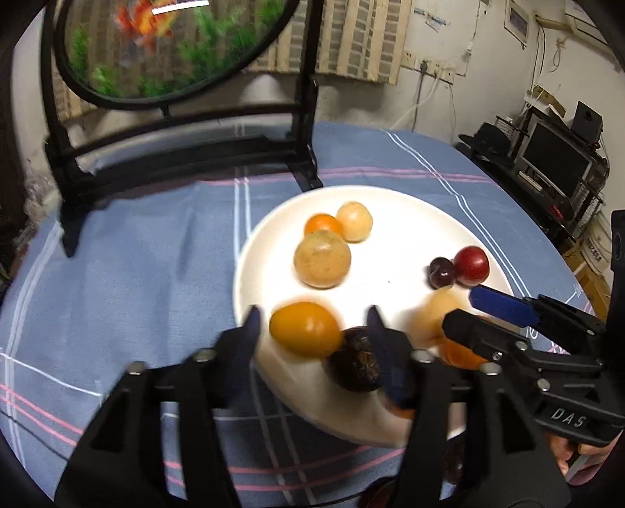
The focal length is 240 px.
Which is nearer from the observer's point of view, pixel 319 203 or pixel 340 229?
pixel 340 229

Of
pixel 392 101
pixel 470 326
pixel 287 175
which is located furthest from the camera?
pixel 392 101

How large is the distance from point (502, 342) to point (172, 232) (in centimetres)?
28.1

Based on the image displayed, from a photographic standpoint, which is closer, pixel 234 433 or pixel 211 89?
pixel 234 433

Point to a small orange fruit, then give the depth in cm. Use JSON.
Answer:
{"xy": [304, 328], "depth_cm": 12.8}

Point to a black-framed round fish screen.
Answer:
(172,50)

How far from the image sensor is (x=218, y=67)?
0.637ft

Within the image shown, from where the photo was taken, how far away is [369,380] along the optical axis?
12.6cm

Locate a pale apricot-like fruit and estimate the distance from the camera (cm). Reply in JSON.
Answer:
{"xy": [433, 313], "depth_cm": 16.0}

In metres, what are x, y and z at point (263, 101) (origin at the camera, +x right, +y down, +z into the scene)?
(-0.185, -0.556, 0.778)

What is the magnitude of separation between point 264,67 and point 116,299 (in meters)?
0.85

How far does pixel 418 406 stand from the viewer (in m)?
0.05

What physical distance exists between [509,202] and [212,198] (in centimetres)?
52.4

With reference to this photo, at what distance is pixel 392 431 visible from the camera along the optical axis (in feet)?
0.34

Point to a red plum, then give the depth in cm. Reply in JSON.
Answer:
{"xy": [471, 265], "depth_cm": 19.0}

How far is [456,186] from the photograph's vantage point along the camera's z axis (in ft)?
1.12

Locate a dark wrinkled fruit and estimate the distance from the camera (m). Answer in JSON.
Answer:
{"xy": [355, 359], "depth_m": 0.133}

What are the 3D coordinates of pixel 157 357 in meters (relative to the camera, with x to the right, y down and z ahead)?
(-0.115, 0.081, 0.137)

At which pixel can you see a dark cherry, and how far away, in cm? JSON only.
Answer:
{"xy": [442, 272], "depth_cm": 19.5}

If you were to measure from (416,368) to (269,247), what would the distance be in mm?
154

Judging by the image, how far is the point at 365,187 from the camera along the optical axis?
26.6cm

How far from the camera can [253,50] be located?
0.19 metres

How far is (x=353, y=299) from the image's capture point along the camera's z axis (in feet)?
0.64
